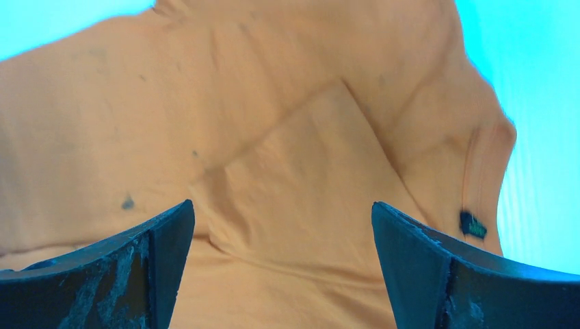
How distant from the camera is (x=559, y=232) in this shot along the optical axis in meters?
0.18

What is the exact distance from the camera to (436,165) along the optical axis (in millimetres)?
204

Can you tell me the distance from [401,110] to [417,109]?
0.035ft

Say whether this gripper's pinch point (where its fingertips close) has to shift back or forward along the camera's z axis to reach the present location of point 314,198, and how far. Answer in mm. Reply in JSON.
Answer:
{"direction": "forward", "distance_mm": 90}

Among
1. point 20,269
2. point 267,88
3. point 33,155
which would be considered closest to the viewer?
point 267,88

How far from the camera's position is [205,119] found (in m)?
0.26

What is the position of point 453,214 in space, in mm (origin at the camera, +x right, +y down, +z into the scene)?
(114, 33, 205)

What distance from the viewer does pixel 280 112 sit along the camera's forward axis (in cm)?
23.7

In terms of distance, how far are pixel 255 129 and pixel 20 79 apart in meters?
0.31

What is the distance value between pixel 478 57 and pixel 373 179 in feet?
0.34

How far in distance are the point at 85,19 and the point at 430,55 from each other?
322mm

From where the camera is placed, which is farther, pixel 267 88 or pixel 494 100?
pixel 267 88

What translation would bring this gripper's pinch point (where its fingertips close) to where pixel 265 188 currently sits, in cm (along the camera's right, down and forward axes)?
(-1.7, -0.2, 10.4)

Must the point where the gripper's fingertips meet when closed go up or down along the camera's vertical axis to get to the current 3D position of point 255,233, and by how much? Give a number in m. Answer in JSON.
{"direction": "down", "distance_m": 0.039}

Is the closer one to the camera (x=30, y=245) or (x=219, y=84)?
(x=219, y=84)

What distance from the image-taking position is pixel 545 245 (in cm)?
18.9

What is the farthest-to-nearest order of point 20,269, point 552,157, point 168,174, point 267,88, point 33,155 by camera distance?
1. point 20,269
2. point 33,155
3. point 168,174
4. point 267,88
5. point 552,157

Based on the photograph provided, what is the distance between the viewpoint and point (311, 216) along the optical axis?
0.794 feet

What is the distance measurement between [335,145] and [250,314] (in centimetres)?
18.1

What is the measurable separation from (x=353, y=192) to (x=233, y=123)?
116 millimetres

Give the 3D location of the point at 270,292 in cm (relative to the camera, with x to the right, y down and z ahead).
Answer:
(-1.8, 11.4, 26.8)

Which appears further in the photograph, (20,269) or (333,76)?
(20,269)

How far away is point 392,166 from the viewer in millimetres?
214

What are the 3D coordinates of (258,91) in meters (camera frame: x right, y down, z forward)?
(-0.026, -0.061, 0.241)

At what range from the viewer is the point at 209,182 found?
0.27 m

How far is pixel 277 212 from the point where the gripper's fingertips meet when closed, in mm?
106

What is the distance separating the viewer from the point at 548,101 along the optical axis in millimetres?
178
